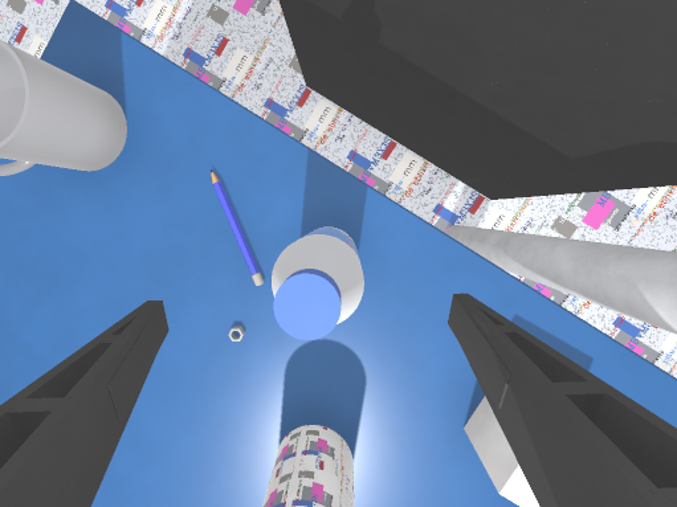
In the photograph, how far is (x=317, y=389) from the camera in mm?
340

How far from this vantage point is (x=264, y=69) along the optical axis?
112.6 cm

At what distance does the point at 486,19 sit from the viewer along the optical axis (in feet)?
1.350

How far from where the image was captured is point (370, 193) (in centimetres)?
31.5

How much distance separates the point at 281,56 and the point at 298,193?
1.031 m

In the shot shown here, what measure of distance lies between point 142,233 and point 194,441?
21.7 centimetres

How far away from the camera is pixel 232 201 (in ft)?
1.046

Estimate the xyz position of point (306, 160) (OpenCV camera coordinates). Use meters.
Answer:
(-0.030, -0.087, 0.313)

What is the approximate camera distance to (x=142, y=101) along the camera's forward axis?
1.012 ft

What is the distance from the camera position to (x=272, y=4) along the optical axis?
3.604 feet

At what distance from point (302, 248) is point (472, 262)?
7.60 inches

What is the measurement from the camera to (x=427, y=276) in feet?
1.062

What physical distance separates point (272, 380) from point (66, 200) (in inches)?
10.82

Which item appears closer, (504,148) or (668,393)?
(668,393)

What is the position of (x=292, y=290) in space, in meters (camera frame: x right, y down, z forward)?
(-0.021, 0.016, 0.151)
